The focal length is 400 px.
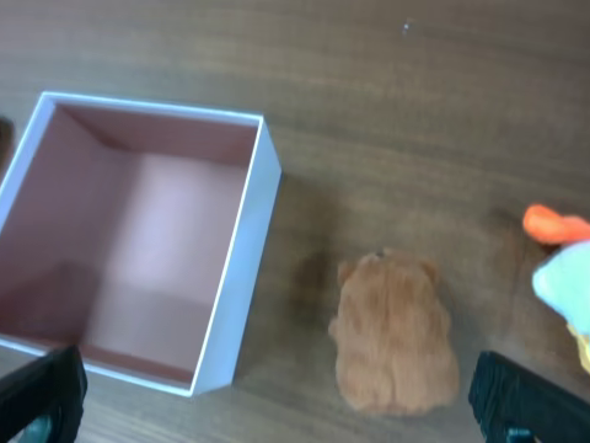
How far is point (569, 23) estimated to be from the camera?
15.30 inches

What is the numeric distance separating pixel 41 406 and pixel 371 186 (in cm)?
31.4

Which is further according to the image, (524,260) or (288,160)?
(288,160)

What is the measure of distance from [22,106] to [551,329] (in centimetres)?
55.6

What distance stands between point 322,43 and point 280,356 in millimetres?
310

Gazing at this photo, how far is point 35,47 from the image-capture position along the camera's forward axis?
1.511 feet

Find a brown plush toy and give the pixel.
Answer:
(395, 332)

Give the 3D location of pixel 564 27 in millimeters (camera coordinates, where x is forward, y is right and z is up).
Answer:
(388, 261, 188)

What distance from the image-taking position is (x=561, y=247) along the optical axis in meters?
0.322

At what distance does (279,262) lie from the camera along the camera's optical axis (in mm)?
345

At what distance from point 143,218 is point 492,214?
0.311 meters

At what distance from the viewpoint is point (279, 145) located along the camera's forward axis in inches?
15.01

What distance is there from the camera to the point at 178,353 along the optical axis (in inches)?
12.95

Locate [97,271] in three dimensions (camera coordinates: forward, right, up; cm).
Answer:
(36.0, -18.1, -4.6)

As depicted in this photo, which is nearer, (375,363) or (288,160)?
(375,363)

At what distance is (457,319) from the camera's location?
31.5 centimetres

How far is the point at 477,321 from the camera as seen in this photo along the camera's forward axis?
0.313 meters

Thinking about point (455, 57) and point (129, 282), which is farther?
point (455, 57)
